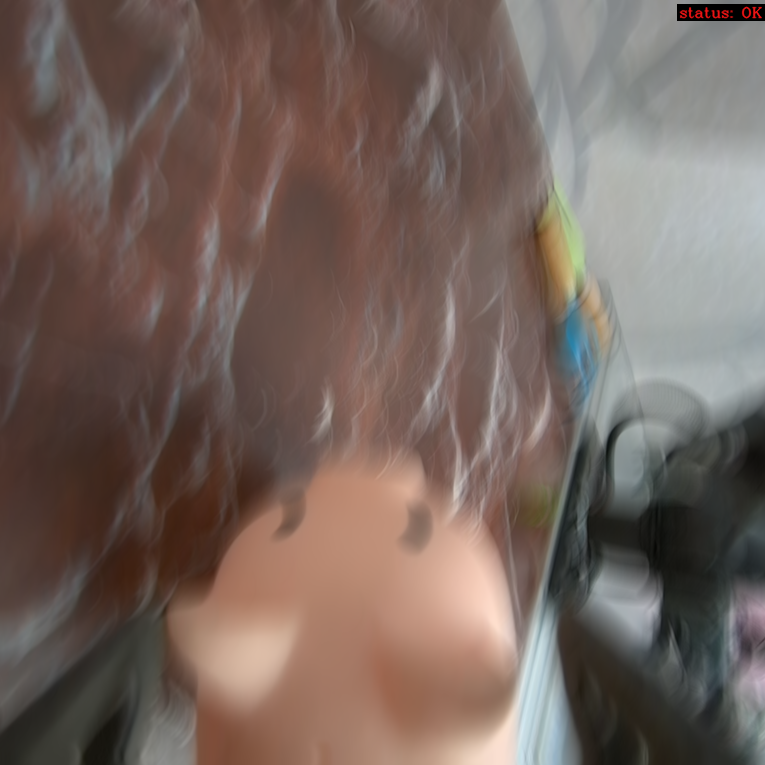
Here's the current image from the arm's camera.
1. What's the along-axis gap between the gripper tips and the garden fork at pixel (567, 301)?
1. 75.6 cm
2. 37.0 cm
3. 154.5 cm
2.
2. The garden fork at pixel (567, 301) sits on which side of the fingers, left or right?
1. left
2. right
2.
